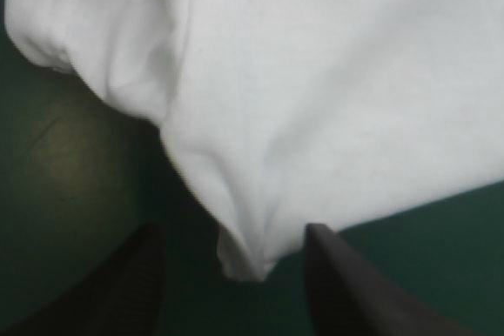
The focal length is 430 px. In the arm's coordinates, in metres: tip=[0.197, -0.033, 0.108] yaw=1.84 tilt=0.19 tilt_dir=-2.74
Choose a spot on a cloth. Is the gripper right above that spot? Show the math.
Cloth: at (332, 89)
Going straight down, the gripper lands at: (238, 247)
Gap right in the picture: about 0.031 m
Gap up in the picture: about 0.043 m
Picture right, in the arm's axes = (cos(yaw), sin(yaw)) = (cos(1.84), sin(1.84)) = (-0.266, 0.964)
Picture up, in the arm's axes = (-sin(yaw), cos(yaw)) = (-0.964, -0.266)
Move = gap right * picture right + gap up * picture up = 0.031 * (-0.266, 0.964) + 0.043 * (-0.964, -0.266) = (-0.050, 0.018) m
New position = tip + move = (0.197, -0.033) + (-0.050, 0.018) = (0.147, -0.015) m
Length of the move = sqrt((-0.050)^2 + 0.018^2) = 0.053 m
Lined up (within 0.02 m)? 0.053 >= 0.02, so no
